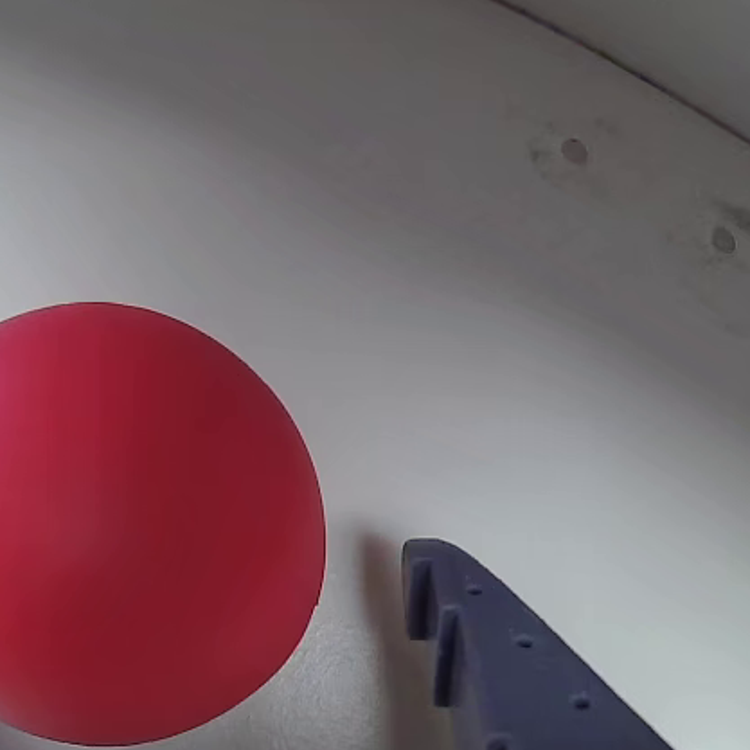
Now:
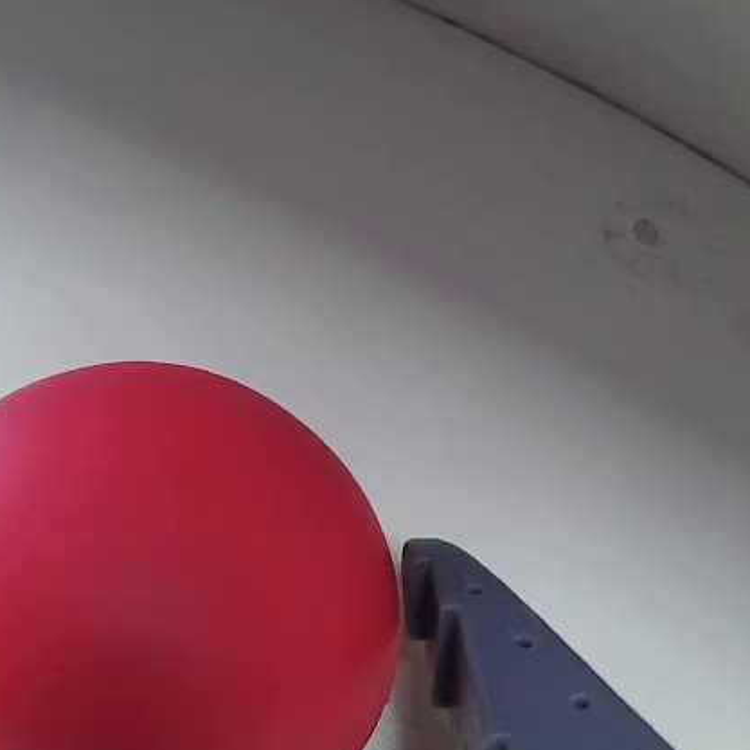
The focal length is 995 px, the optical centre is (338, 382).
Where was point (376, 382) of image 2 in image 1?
[314, 302]
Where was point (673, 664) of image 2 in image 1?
[599, 567]
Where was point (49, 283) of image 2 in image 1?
[10, 221]
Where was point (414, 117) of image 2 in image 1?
[350, 46]
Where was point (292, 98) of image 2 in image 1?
[234, 32]
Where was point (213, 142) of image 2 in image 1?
[159, 79]
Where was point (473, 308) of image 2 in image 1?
[406, 229]
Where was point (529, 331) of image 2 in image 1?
[459, 250]
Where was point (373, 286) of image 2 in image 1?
[310, 211]
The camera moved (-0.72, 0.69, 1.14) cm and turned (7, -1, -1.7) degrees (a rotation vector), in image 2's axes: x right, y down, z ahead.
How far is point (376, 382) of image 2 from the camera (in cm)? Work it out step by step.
Same point in image 1: (314, 302)
Lens distortion: small
Without the rotation = (314, 302) rotated by (-7, 1, 1.7) degrees = (332, 423)
Shift in x = 332 - 376 = -44 px
Pixels from centre = 332 - 338 = -6 px
Depth = (focal length × move right - pixels from centre × move ahead) / shift = (995 × (-0.72) - (-6) × 1.14) / (-44) = (-716.4 - (-6.84)) / (-44) = -709.56 / (-44) = 16.1 cm
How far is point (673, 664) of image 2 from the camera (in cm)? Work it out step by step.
Same point in image 1: (599, 567)
Lens distortion: too large to triangulate
Estimated depth ≈ 13.9 cm
